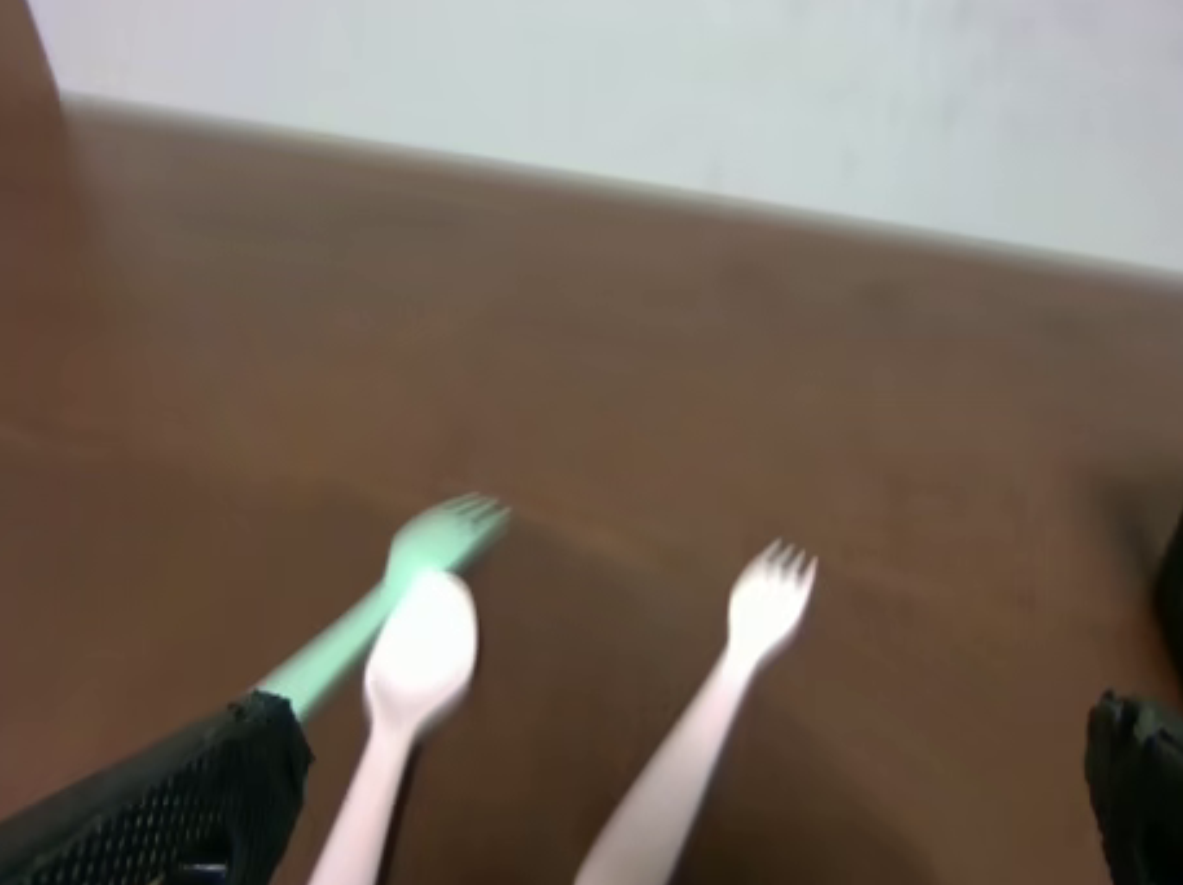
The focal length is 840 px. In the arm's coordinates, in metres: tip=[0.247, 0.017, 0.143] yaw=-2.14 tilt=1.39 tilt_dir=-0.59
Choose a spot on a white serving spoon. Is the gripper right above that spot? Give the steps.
White serving spoon: at (418, 666)
Where the gripper would land: below the picture
Gap right in the picture: about -0.068 m
Gap up in the picture: about 0.114 m
Picture right, in the arm's axes = (cos(yaw), sin(yaw)) = (cos(-2.14), sin(-2.14)) = (-0.539, -0.842)
Picture up, in the arm's axes = (-sin(yaw), cos(yaw)) = (0.842, -0.539)
Move = gap right * picture right + gap up * picture up = -0.068 * (-0.539, -0.842) + 0.114 * (0.842, -0.539) = (0.133, -0.004) m
Goal = tip + move = (0.247, 0.017) + (0.133, -0.004) = (0.380, 0.013) m
Distance to move = sqrt(0.133^2 + (-0.004)^2) = 0.133 m
Lined up (within 0.02 m)? 0.133 >= 0.02, so no
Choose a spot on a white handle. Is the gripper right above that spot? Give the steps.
White handle: at (350, 860)
Where the gripper would land: below the picture
Gap right in the picture: about -0.071 m
Gap up in the picture: about 0.054 m
Picture right, in the arm's axes = (cos(yaw), sin(yaw)) = (cos(-2.14), sin(-2.14)) = (-0.539, -0.842)
Picture up, in the arm's axes = (-sin(yaw), cos(yaw)) = (0.842, -0.539)
Move = gap right * picture right + gap up * picture up = -0.071 * (-0.539, -0.842) + 0.054 * (0.842, -0.539) = (0.084, 0.031) m
Goal = tip + move = (0.247, 0.017) + (0.084, 0.031) = (0.331, 0.048) m
Distance to move = sqrt(0.084^2 + 0.031^2) = 0.090 m
Lined up (within 0.02 m)? 0.090 >= 0.02, so no
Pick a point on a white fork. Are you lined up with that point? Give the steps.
White fork: at (625, 870)
Where the gripper would land: below the picture
Gap right in the picture: about 0.001 m
Gap up in the picture: about 0.058 m
Picture right, in the arm's axes = (cos(yaw), sin(yaw)) = (cos(-2.14), sin(-2.14)) = (-0.539, -0.842)
Picture up, in the arm's axes = (-sin(yaw), cos(yaw)) = (0.842, -0.539)
Move = gap right * picture right + gap up * picture up = 0.001 * (-0.539, -0.842) + 0.058 * (0.842, -0.539) = (0.048, -0.032) m
Goal = tip + move = (0.247, 0.017) + (0.048, -0.032) = (0.295, -0.015) m
Distance to move = sqrt(0.048^2 + (-0.032)^2) = 0.058 m
Lined up (within 0.02 m)? 0.058 >= 0.02, so no
